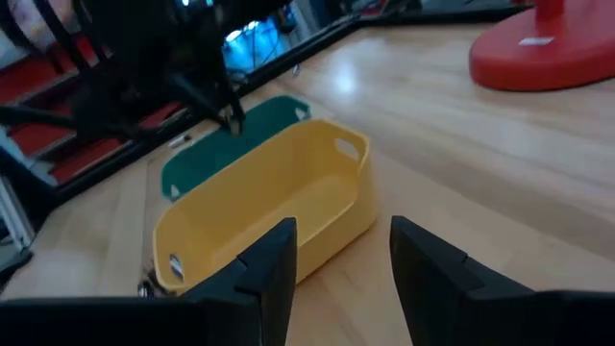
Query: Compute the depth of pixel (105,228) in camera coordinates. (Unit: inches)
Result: around 16.4 in
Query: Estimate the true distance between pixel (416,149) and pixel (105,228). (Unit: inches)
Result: around 16.0 in
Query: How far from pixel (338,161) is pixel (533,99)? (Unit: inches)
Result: around 6.9 in
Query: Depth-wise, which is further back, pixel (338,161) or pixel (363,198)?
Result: pixel (338,161)
